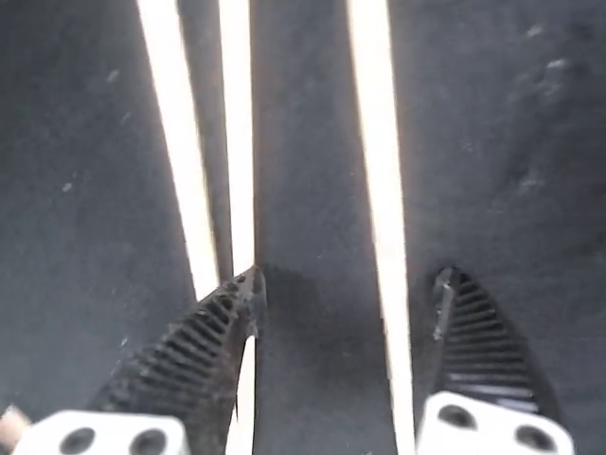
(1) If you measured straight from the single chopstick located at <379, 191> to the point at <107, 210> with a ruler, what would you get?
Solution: My estimate is 7.9 centimetres.
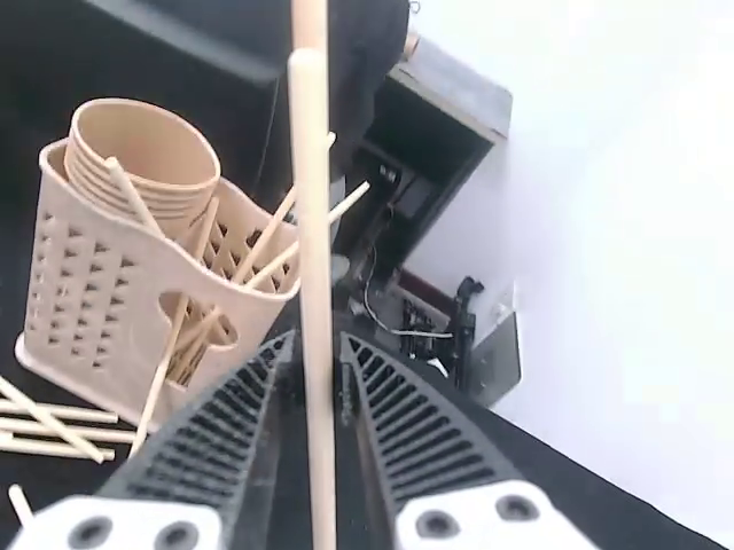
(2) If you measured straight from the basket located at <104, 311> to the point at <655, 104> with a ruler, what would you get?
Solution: My estimate is 111.6 centimetres.
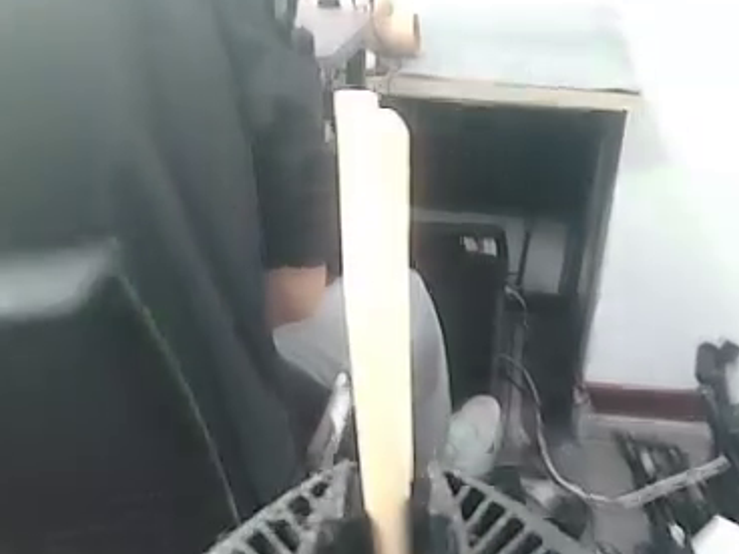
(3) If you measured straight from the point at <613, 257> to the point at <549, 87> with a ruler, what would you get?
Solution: My estimate is 28.8 centimetres.
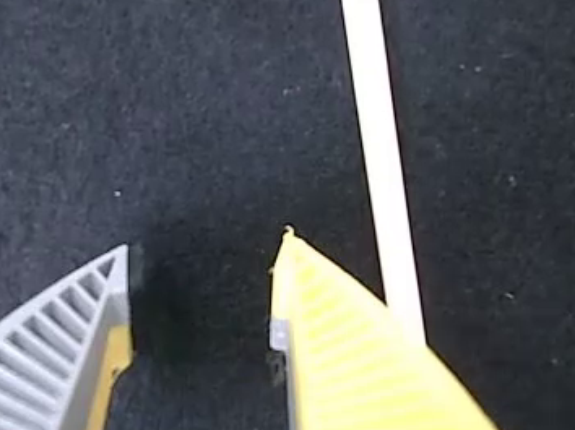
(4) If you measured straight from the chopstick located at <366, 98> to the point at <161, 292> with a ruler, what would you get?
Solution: My estimate is 4.7 centimetres.
